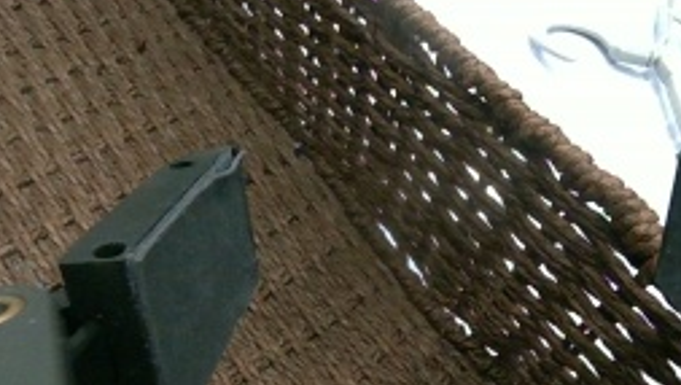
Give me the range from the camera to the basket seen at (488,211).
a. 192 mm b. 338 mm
a
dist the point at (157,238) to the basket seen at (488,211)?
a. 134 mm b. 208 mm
a
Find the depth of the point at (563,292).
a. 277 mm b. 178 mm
b
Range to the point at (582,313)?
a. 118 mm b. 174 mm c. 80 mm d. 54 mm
b
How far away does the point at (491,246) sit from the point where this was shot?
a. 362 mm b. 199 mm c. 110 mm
b
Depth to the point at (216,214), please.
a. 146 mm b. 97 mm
b
